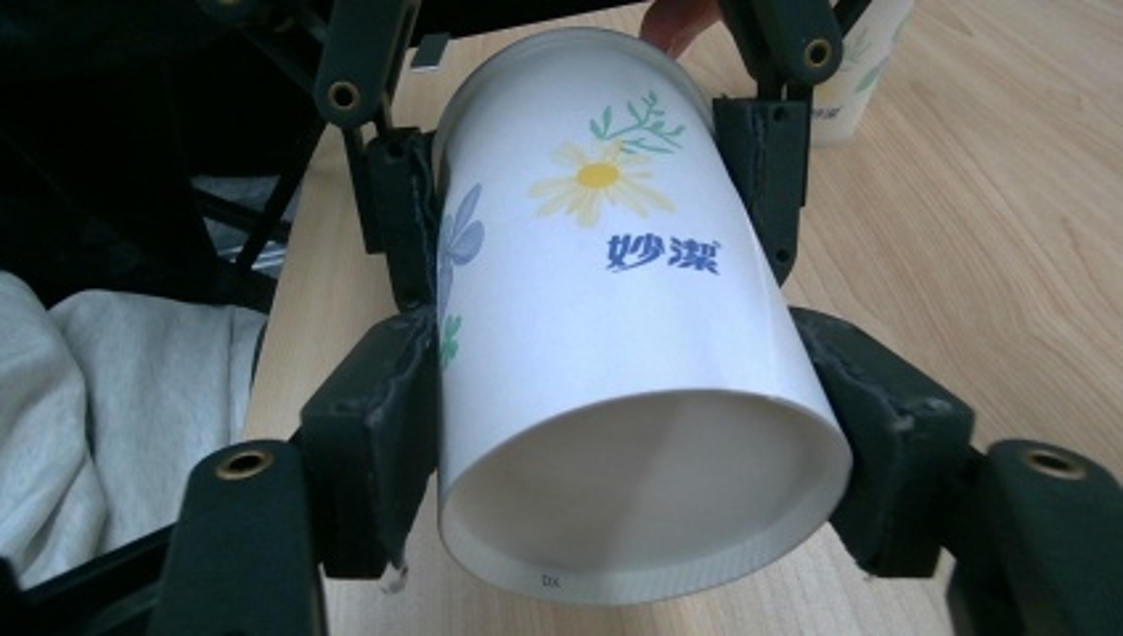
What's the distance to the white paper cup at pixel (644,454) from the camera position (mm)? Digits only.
69

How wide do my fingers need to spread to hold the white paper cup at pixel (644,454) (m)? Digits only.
0.046

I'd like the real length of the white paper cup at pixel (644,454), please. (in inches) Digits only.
3.6

